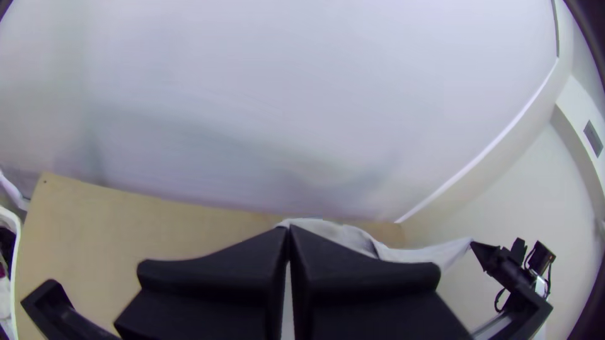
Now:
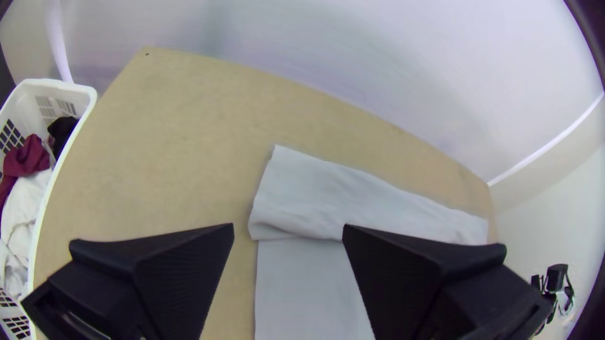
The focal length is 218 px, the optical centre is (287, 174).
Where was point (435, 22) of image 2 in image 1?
[286, 106]
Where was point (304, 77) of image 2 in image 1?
[173, 182]
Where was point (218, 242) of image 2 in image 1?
on the gripper
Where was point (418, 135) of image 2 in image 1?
[305, 205]
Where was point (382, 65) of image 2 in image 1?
[240, 160]
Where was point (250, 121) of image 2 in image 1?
[120, 251]
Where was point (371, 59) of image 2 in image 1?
[226, 158]
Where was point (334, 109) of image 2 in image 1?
[192, 221]
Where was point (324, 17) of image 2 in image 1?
[170, 131]
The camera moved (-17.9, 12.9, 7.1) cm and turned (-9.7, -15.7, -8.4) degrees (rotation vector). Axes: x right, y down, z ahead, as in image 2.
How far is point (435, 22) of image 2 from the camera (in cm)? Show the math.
Match in image 1: (286, 106)
Lens distortion: too large to triangulate
Estimated depth ≈ 28.4 cm
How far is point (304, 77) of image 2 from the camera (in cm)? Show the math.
Match in image 1: (173, 182)
Lens distortion: too large to triangulate
Estimated depth ≈ 48.2 cm
